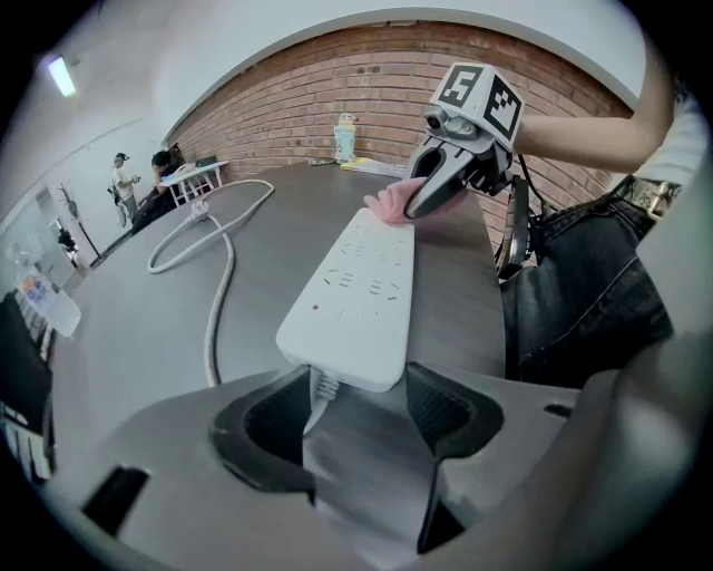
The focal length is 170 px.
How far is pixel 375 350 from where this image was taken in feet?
0.327

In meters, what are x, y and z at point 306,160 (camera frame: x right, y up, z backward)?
(-0.316, 0.761, -0.887)

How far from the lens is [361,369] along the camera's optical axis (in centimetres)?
9.1

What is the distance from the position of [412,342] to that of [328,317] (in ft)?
0.245

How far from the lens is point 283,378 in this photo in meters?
0.067

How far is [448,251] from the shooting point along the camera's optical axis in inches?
9.17

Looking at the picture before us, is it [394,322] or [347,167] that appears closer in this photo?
[394,322]

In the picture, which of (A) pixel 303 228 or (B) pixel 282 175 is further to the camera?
(B) pixel 282 175

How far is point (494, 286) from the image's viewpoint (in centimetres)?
18.8

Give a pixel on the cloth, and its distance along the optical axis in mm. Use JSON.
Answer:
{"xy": [387, 203], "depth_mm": 200}

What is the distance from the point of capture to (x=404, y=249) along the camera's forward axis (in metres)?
0.176

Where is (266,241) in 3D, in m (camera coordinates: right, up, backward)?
(-0.132, 0.060, -0.223)

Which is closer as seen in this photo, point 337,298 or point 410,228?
point 337,298

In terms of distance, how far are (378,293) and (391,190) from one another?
123mm

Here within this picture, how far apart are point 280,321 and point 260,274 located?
0.072 m

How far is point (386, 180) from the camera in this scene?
1.672 ft

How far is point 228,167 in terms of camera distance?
1273 millimetres

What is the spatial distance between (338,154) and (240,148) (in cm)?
117.6
